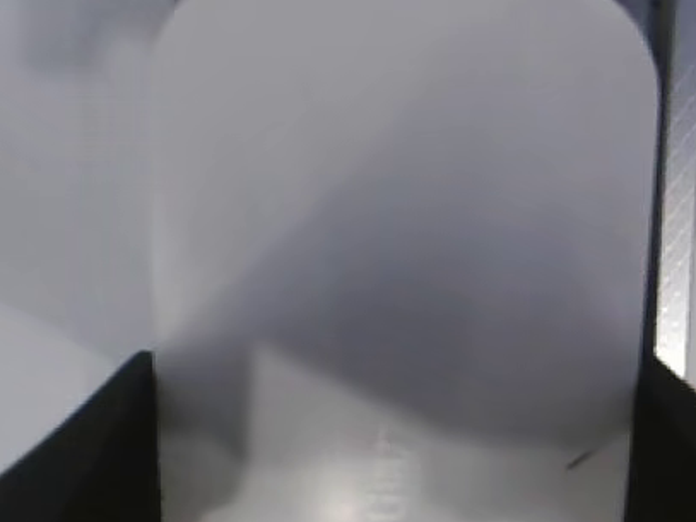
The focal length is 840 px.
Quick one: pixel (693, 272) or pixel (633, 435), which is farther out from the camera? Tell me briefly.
Probably pixel (693, 272).
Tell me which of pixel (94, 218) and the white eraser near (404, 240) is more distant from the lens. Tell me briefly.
Pixel (94, 218) is the more distant one.
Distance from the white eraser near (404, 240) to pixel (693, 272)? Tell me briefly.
It comes to 60 millimetres.
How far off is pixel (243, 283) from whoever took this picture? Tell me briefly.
Maybe 106 millimetres.
